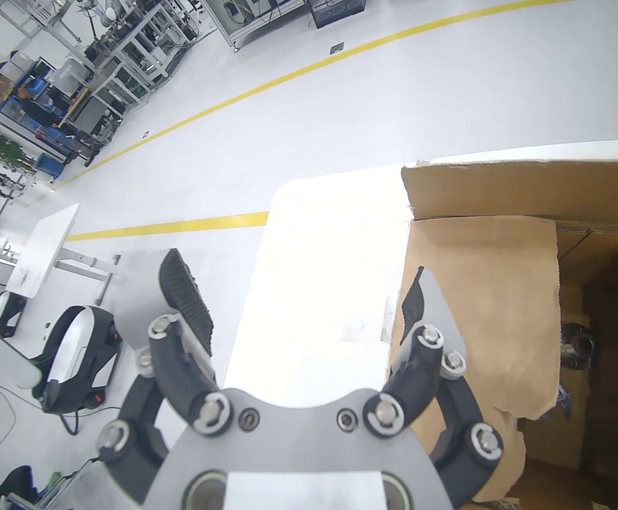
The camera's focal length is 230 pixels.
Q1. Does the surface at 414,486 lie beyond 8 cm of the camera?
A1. No.

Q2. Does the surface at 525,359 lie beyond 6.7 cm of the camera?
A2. Yes.

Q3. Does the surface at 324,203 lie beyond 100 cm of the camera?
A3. No.

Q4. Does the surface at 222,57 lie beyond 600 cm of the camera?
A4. No.

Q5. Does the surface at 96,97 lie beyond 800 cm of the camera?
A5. No.

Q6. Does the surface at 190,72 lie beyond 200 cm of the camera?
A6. Yes.

